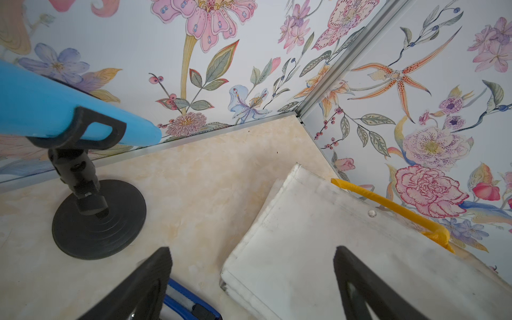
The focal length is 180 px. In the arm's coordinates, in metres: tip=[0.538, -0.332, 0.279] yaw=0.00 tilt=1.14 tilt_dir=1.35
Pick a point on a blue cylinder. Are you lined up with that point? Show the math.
Blue cylinder: pixel (55, 110)
Going straight down, the gripper lands at: (182, 282)
Gap right in the picture ~ -0.120 m
Gap up in the picture ~ 0.067 m
Picture right, in the arm's axes = (cos(yaw), sin(yaw)) = (cos(0.00), sin(0.00)) = (1.000, 0.000)
Picture up, in the arm's axes = (-sin(yaw), cos(yaw)) = (0.000, 1.000)
Move = gap right * picture right + gap up * picture up = -0.120 * (1.000, 0.000) + 0.067 * (0.000, 1.000) = (-0.120, 0.067) m
Target = tip + move = (0.538, -0.332) + (-0.120, 0.067) = (0.418, -0.265) m
Distance to move = sqrt((-0.120)**2 + 0.067**2) = 0.137 m
Lined up (within 0.02 m)? 0.137 >= 0.02, so no
